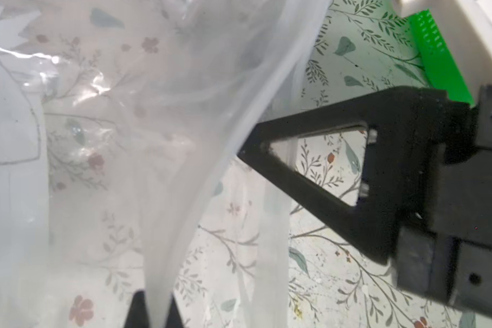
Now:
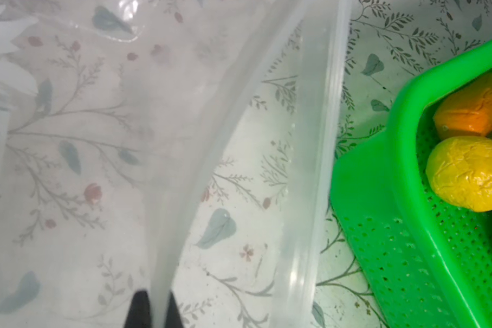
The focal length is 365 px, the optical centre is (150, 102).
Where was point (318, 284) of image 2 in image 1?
[300, 236]
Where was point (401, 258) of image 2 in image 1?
hidden
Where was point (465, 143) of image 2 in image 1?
hidden
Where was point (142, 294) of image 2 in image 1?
on the gripper
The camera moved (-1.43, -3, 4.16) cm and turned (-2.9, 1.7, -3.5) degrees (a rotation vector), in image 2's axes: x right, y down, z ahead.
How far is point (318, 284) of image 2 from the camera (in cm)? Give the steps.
In image 1: (300, 236)
Lens distortion: small, but non-square pixels can throw off triangulation
Depth by eye ≈ 26.5 cm
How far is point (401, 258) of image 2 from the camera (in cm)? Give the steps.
In image 1: hidden, so can't triangulate
Depth by eye ≈ 22.9 cm
